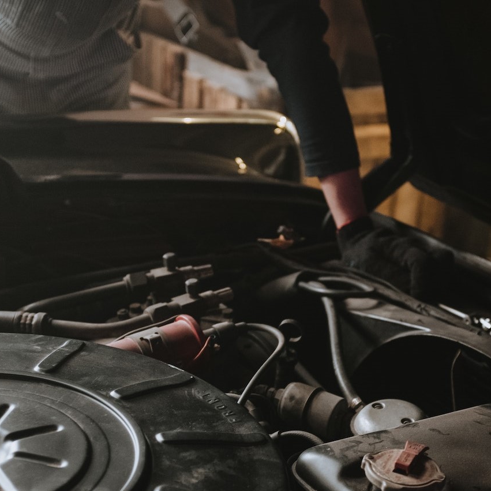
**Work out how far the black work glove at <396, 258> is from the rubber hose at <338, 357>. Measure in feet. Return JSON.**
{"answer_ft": 0.9}

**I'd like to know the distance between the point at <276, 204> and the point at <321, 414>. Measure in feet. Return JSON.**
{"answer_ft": 1.7}

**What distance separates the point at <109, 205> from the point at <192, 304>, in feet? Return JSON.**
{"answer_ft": 0.8}

